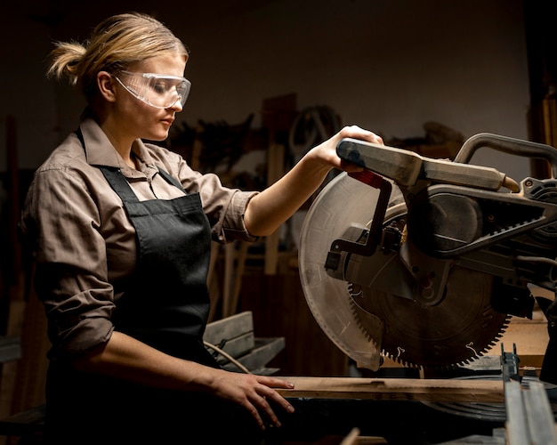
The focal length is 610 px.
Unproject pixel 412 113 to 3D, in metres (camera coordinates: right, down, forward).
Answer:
(0.87, -0.71, 3.92)

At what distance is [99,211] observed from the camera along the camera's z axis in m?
1.36

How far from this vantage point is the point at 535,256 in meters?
1.29

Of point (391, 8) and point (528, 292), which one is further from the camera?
point (391, 8)

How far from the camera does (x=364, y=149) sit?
4.31 ft

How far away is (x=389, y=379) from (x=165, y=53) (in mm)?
994

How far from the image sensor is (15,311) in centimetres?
388

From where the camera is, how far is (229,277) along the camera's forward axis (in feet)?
13.8

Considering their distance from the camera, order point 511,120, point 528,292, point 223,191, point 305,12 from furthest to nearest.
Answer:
point 305,12
point 511,120
point 223,191
point 528,292

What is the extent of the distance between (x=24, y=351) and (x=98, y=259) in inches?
105

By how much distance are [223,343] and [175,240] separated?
2.35 ft

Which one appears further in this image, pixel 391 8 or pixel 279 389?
pixel 391 8

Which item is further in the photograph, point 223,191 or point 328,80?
point 328,80

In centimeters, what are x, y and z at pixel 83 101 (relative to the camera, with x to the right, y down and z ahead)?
(-168, -104, 520)

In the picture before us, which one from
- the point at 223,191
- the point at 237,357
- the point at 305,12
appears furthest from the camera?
the point at 305,12

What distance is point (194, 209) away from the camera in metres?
1.55

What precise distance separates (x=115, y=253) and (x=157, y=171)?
36cm

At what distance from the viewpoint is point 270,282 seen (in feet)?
13.3

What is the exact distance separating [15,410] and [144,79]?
2.77 meters

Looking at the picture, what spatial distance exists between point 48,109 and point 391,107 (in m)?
3.02

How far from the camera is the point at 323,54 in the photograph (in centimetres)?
424

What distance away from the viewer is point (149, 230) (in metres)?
1.40

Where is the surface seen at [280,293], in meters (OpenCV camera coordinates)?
(0.01, 0.47, 4.03)
